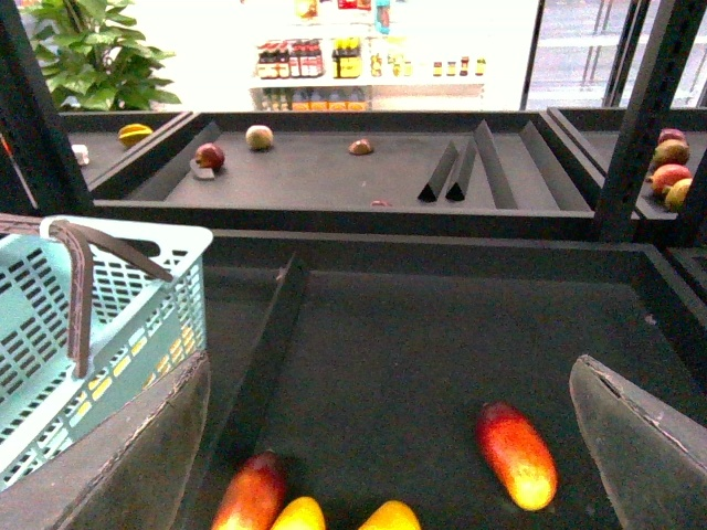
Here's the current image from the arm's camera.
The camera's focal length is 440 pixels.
**Question:** Compute the distance along the gripper's forward axis from the finger tips to the handle.
**Answer:** 25.8 cm

**Question:** After going 50 cm forward, am I still short of the basket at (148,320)?
**Answer:** No

**Question:** Does aligning the hand with the basket involve moving right?
**Answer:** No

**Question:** gripper to the handle: go left or go right?
**Answer:** Left

